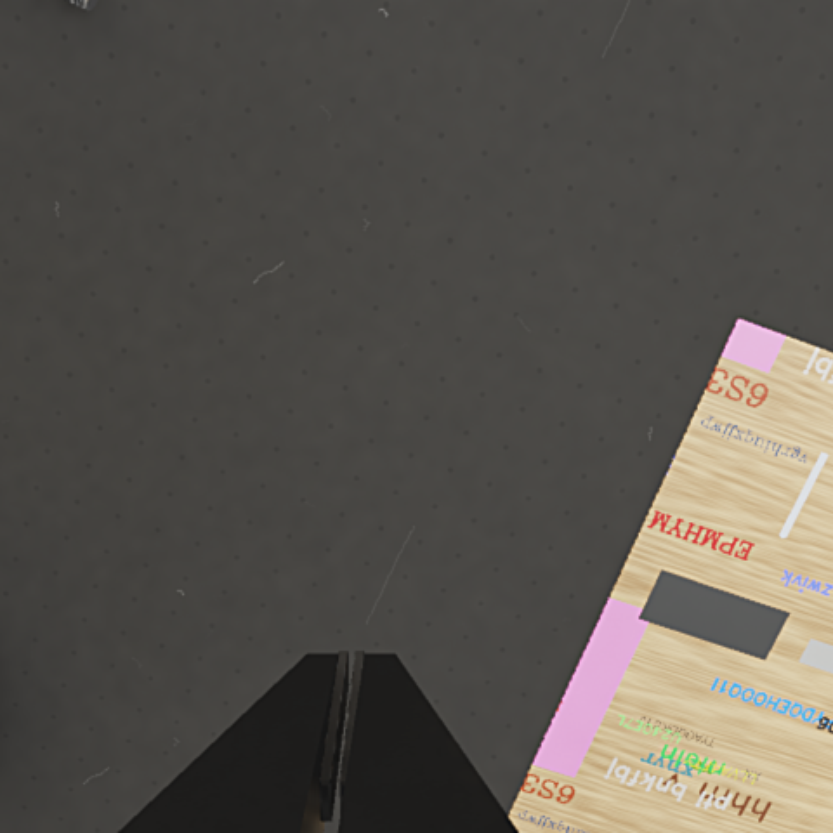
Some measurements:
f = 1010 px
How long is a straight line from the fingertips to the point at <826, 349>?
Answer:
roughly 0.23 m
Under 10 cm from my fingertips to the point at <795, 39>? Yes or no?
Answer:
no
